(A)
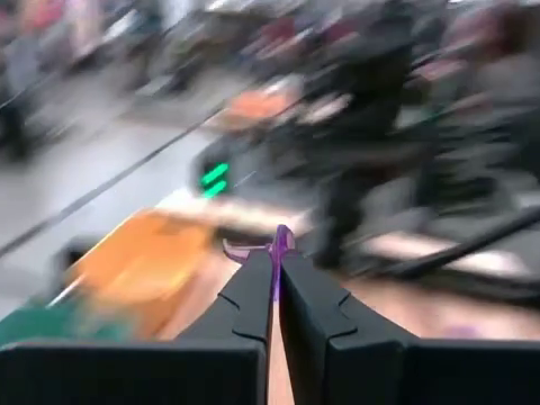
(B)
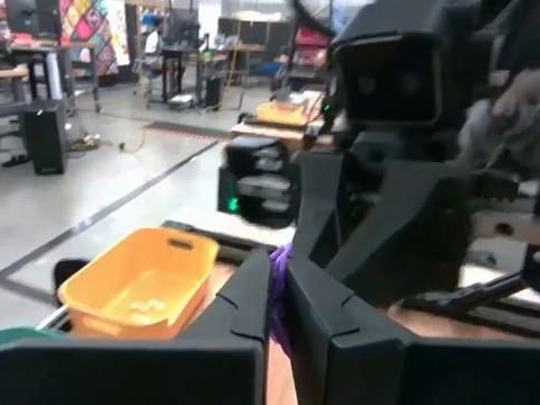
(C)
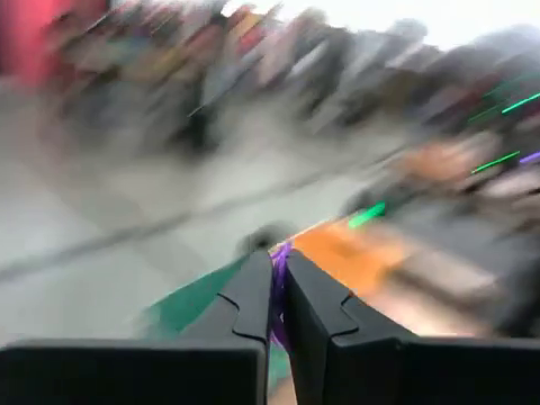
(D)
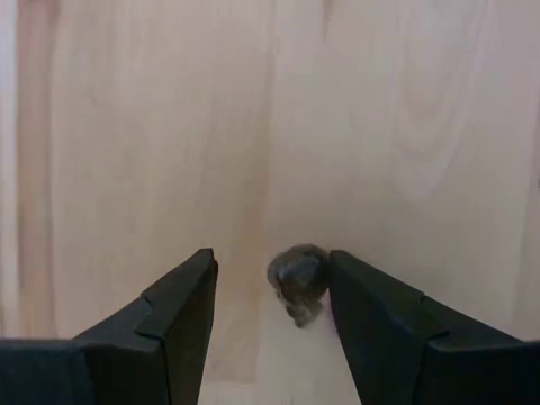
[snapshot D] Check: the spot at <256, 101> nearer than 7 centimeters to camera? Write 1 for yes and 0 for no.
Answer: 0
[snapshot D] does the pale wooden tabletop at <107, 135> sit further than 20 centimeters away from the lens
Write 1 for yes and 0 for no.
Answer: 0
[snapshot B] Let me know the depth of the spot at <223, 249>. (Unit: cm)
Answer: Relative to the camera, the spot at <223, 249> sits at a depth of 66 centimeters.
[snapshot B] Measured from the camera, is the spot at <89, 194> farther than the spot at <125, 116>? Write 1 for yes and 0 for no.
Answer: 0
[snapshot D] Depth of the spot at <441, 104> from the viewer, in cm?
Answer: The scene depth at the spot at <441, 104> is 13 centimeters.
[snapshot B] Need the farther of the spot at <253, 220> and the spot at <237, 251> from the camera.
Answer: Comparing how far the spot at <253, 220> and the spot at <237, 251> are from the camera, the farther is the spot at <237, 251>.
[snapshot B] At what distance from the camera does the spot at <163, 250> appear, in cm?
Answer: Relative to the camera, the spot at <163, 250> sits at a depth of 57 centimeters.
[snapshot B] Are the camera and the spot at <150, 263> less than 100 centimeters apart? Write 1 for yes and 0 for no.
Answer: 1
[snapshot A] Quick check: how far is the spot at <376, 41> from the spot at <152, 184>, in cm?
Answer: The straight-line distance between the spot at <376, 41> and the spot at <152, 184> is 280 centimeters.
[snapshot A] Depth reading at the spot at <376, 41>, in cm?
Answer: In camera coordinates, the spot at <376, 41> has a depth of 31 centimeters.
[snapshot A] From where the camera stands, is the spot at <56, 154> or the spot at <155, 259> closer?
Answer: Depth-wise, of the spot at <56, 154> and the spot at <155, 259>, the nearer is the spot at <155, 259>.
